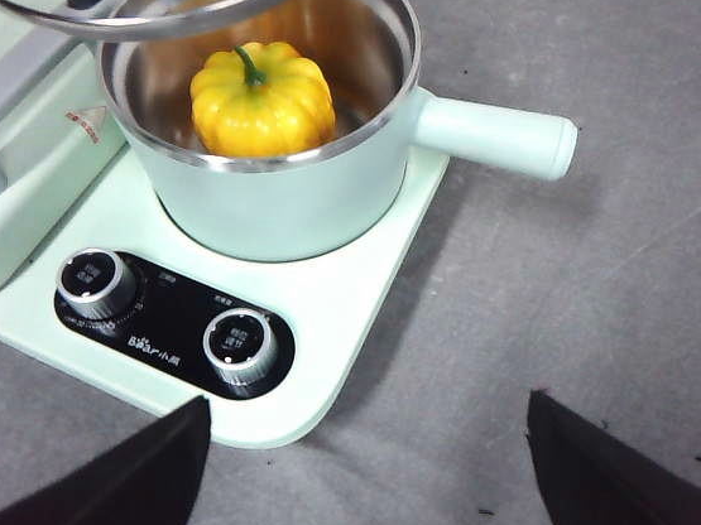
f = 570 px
### How far is the surface at column 80, row 154 located from the surface at column 113, row 178? Use a full sentence.
The surface at column 80, row 154 and the surface at column 113, row 178 are 2.4 cm apart.

### Report the depth value at the surface at column 80, row 154. Use a full sentence.
From the viewpoint of this photo, the surface at column 80, row 154 is 33.1 cm away.

### depth of the surface at column 272, row 220
Use a full sentence.
From the viewpoint of this photo, the surface at column 272, row 220 is 28.5 cm away.

### Which is farther out, the surface at column 303, row 491 or the surface at column 297, row 176? Use a full sentence.
Depth comparison of the surface at column 303, row 491 and the surface at column 297, row 176: the farther is the surface at column 303, row 491.

### Is it the case that the surface at column 325, row 245 lies farther from the camera than the surface at column 603, row 470?
Yes.

### how far the surface at column 303, row 491 from the surface at column 297, row 176
Use a full sentence.
The direct distance between the surface at column 303, row 491 and the surface at column 297, row 176 works out to 17.3 cm.

